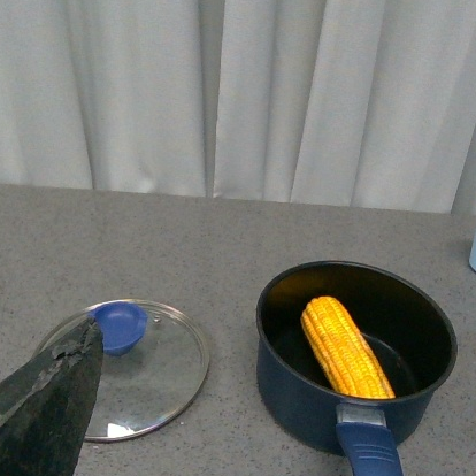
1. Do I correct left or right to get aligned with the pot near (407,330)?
right
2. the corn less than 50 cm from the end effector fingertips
yep
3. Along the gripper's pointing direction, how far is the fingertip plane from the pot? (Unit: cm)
26.7 cm
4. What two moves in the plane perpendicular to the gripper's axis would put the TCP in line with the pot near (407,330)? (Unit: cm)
right 14.5 cm, then down 22.1 cm
